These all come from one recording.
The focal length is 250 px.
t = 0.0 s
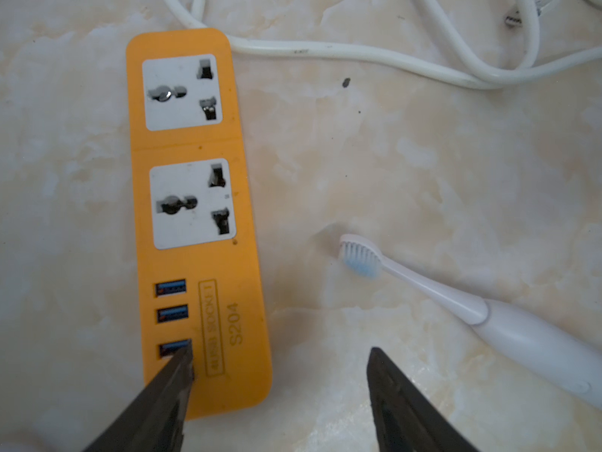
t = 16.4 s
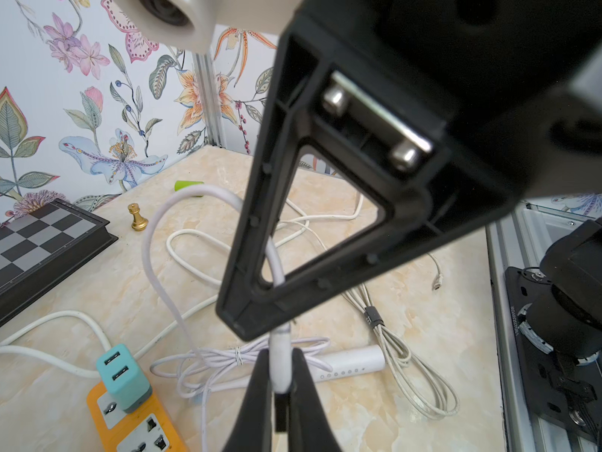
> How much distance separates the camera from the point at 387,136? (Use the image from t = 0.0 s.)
roughly 15.6 cm
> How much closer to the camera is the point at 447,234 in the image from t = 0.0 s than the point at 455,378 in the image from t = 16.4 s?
15.1 cm
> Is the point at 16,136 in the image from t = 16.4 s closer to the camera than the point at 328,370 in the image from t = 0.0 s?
no
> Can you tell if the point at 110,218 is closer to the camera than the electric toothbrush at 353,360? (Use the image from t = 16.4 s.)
no
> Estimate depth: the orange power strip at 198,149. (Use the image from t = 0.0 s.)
roughly 10.6 cm
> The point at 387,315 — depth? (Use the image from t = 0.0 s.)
roughly 14.0 cm
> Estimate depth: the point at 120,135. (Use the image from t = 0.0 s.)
roughly 13.2 cm
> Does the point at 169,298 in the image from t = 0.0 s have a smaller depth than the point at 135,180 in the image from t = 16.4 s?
yes
